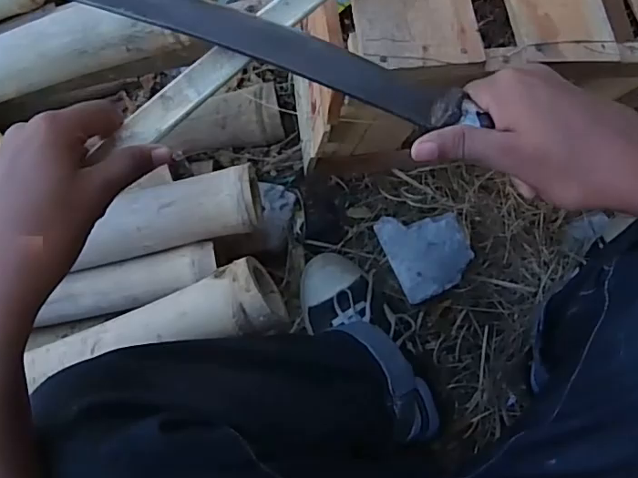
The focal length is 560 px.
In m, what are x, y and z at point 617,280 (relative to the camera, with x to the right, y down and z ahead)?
(0.201, 0.034, 0.341)

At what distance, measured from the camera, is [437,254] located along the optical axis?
683 mm

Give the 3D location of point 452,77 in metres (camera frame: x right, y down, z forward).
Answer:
(0.090, -0.106, 0.355)

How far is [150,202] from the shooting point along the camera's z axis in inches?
22.15

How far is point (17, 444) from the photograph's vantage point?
0.806 feet

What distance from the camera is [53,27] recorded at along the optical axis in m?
0.506

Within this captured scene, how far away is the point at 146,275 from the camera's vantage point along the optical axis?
58.6 cm

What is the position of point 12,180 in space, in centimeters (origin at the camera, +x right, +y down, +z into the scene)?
(-14.1, -2.3, 22.9)

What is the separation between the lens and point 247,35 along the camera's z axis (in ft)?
1.011

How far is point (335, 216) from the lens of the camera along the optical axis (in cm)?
77.1

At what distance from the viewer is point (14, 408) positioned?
0.789 ft

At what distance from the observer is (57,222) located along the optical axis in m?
0.238
